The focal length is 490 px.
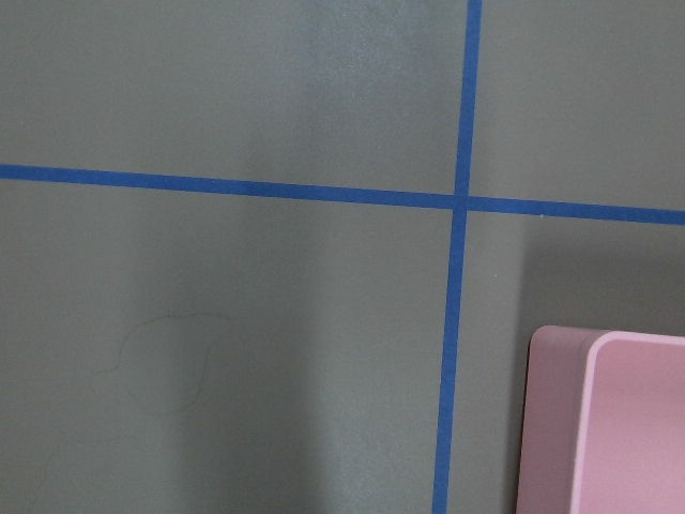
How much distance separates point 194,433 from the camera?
0.346 m

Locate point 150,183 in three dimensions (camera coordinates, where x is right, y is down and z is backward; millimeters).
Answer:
(-136, -50, -348)

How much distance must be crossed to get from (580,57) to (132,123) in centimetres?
31.8

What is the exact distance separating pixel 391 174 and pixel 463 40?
10.7 cm

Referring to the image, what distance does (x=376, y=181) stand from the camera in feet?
1.135

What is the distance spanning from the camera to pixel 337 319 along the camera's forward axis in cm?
34.5

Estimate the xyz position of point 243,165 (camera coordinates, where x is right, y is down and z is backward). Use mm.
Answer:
(-70, -63, -348)

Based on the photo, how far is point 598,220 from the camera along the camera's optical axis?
0.343 meters

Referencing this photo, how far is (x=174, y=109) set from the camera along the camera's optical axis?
1.144ft

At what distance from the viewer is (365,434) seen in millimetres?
344

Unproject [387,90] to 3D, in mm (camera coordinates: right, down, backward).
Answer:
(31, -116, -347)

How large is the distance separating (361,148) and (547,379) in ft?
0.631

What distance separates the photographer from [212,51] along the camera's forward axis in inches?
13.74

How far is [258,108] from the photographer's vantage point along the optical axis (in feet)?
1.141

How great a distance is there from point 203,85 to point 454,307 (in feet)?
0.771

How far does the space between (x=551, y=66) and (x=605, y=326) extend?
0.184m

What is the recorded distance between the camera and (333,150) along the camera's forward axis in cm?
34.7

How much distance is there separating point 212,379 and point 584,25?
1.180 ft
